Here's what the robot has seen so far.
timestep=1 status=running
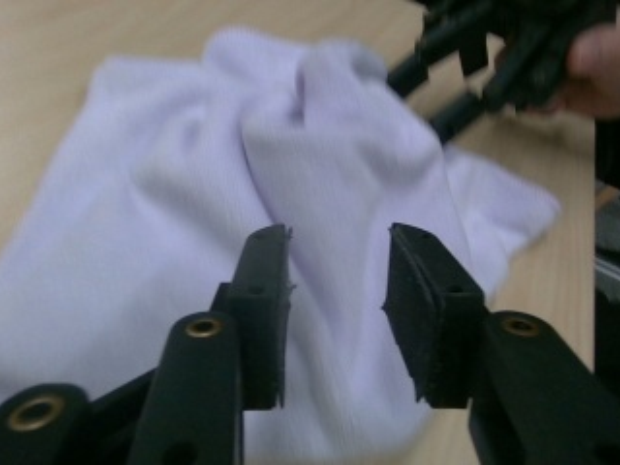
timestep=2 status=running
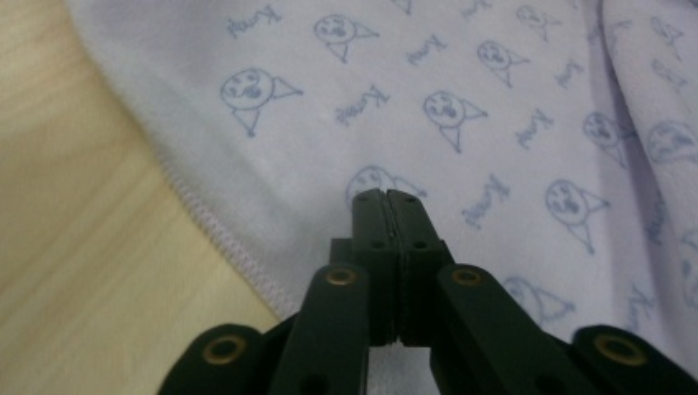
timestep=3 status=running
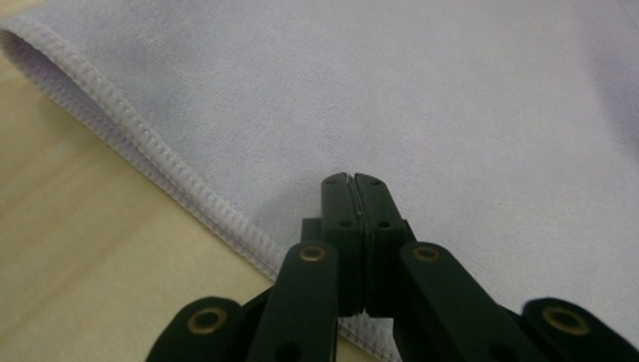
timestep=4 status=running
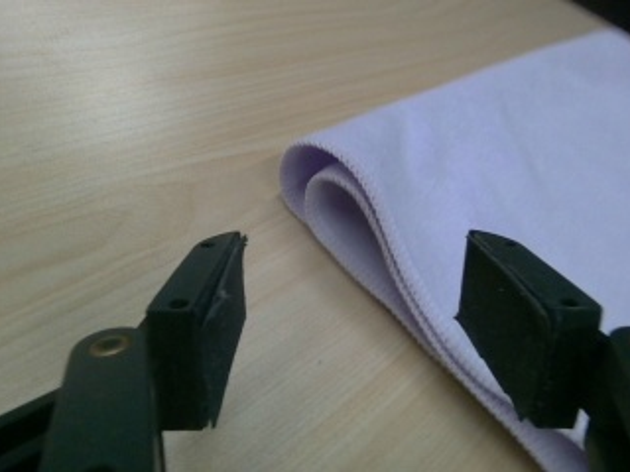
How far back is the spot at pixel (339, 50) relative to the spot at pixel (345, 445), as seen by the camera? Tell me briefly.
Approximately 16.2 cm.
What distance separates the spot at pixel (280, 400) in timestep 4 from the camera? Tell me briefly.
Maybe 14.2 cm.
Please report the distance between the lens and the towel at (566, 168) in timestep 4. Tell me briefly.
Looks like 26.4 cm.
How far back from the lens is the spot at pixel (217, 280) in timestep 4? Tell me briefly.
It's 8.2 cm away.
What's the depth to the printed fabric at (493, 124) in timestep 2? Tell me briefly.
Looks like 16.2 cm.
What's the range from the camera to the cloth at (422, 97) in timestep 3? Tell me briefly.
17.2 cm, roughly.
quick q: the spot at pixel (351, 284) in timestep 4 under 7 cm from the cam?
No
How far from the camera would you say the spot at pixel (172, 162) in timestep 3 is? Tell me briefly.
Close to 9.4 cm.
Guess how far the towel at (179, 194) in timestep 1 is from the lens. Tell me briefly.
Maybe 18.9 cm.
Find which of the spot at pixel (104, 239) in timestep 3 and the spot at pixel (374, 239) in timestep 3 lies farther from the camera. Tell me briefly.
The spot at pixel (104, 239) in timestep 3 is further.
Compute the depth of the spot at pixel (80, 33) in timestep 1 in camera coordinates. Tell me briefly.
Around 29.8 cm.
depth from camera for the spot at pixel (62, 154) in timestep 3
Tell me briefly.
The camera is 10.8 cm from the spot at pixel (62, 154) in timestep 3.
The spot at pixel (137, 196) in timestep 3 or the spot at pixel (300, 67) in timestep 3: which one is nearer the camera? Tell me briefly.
It looks like the spot at pixel (137, 196) in timestep 3 is nearer.
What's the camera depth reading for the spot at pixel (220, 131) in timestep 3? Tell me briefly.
That's 11.0 cm.
